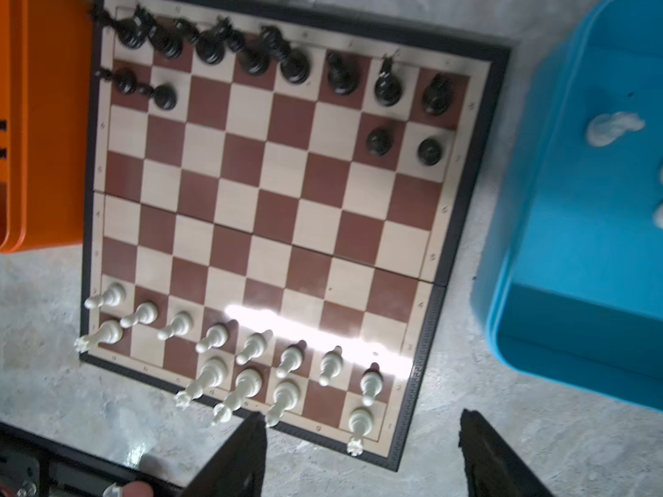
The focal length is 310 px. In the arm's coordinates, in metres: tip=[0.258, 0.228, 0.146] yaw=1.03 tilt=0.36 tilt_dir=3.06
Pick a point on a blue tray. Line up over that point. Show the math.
Blue tray: pixel (627, 310)
Going straight down, the gripper lands at: (387, 304)
Gap right in the picture ≈ 0.160 m
Gap up in the picture ≈ -0.001 m
Picture right, in the arm's axes = (cos(yaw), sin(yaw)) = (cos(1.03), sin(1.03)) = (0.515, 0.857)
Picture up, in the arm's axes = (-sin(yaw), cos(yaw)) = (-0.857, 0.515)
Move = gap right × picture right + gap up × picture up = 0.160 × (0.515, 0.857) + (-0.001) × (-0.857, 0.515) = (0.083, 0.137) m
New position = tip + move = (0.258, 0.228) + (0.083, 0.137) = (0.341, 0.365) m
Distance to move = √(0.083² + 0.137²) = 0.160 m
Lined up already (within 0.02 m)? 0.160 ≥ 0.02, so no
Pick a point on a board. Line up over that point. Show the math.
Board: pixel (251, 223)
Going straight down, the gripper lands at: (387, 304)
Gap right in the picture ≈ -0.099 m
Gap up in the picture ≈ 0.052 m
Picture right, in the arm's axes = (cos(yaw), sin(yaw)) = (cos(1.03), sin(1.03)) = (0.515, 0.857)
Picture up, in the arm's axes = (-sin(yaw), cos(yaw)) = (-0.857, 0.515)
Move = gap right × picture right + gap up × picture up = -0.099 × (0.515, 0.857) + 0.052 × (-0.857, 0.515) = (-0.096, -0.058) m
New position = tip + move = (0.258, 0.228) + (-0.096, -0.058) = (0.162, 0.170) m
Distance to move = √((-0.096)² + (-0.058)²) = 0.112 m
Lined up already (within 0.02 m)? 0.112 ≥ 0.02, so no
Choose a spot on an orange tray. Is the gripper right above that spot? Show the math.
Orange tray: pixel (2, 41)
Going straight down, the gripper lands at: (387, 304)
Gap right in the picture ≈ -0.232 m
Gap up in the picture ≈ 0.156 m
Picture right, in the arm's axes = (cos(yaw), sin(yaw)) = (cos(1.03), sin(1.03)) = (0.515, 0.857)
Picture up, in the arm's axes = (-sin(yaw), cos(yaw)) = (-0.857, 0.515)
Move = gap right × picture right + gap up × picture up = -0.232 × (0.515, 0.857) + 0.156 × (-0.857, 0.515) = (-0.253, -0.118) m
New position = tip + move = (0.258, 0.228) + (-0.253, -0.118) = (0.005, 0.110) m
Distance to move = √((-0.253)² + (-0.118)²) = 0.279 m
Lined up (within 0.02 m)? 0.279 ≥ 0.02, so no
